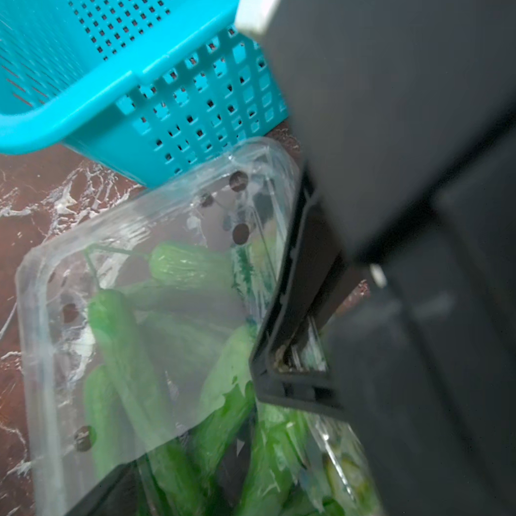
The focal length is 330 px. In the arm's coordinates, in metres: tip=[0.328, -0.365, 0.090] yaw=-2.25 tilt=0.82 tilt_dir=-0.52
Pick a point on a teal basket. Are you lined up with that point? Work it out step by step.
Teal basket: pixel (131, 78)
Where the gripper would land if lowered vertically: (297, 459)
Error right in the image ≈ -0.045 m
Error up in the image ≈ 0.116 m
Image right, in the arm's axes = (cos(yaw), sin(yaw)) = (cos(-2.25), sin(-2.25)) = (-0.628, -0.778)
Image up, in the arm's axes = (-sin(yaw), cos(yaw)) = (0.778, -0.628)
Move = error right * image right + error up * image up = -0.045 * (-0.628, -0.778) + 0.116 * (0.778, -0.628) = (0.119, -0.038) m
Goal = tip + move = (0.328, -0.365) + (0.119, -0.038) = (0.447, -0.403) m
Length of the move = sqrt(0.119^2 + (-0.038)^2) = 0.125 m
Lined up (within 0.02 m)? 0.125 >= 0.02, so no
